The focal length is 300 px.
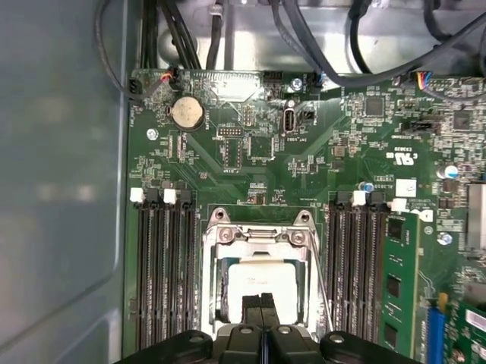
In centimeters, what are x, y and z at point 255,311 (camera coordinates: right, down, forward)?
(0.6, 5.7, 13.5)

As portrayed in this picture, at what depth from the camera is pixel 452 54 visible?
0.681ft

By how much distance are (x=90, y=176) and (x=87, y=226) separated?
26 mm

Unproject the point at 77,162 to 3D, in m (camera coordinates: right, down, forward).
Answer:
(-0.080, -0.011, 0.146)

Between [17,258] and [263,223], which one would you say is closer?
[17,258]

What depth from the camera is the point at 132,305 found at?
198 mm

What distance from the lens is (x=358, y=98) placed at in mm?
198

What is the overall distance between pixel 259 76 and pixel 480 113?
0.15m

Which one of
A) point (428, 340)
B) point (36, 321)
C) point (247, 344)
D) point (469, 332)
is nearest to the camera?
point (247, 344)

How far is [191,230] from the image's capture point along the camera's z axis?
19.5 cm

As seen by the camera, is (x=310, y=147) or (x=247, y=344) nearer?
(x=247, y=344)

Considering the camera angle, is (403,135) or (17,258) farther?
(403,135)

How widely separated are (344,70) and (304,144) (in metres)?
0.06

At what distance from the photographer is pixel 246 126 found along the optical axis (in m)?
0.20

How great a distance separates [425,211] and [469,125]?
6.4cm

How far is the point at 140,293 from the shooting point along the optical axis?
7.70 inches

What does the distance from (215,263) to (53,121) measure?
4.71 inches

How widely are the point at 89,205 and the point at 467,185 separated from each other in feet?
0.76

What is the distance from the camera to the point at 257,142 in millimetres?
199

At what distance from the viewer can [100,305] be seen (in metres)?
0.17

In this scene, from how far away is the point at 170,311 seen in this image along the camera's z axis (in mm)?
197

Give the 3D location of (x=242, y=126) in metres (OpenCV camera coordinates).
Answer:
(0.001, -0.039, 0.199)

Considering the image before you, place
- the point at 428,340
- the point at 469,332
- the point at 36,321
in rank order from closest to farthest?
the point at 36,321
the point at 469,332
the point at 428,340
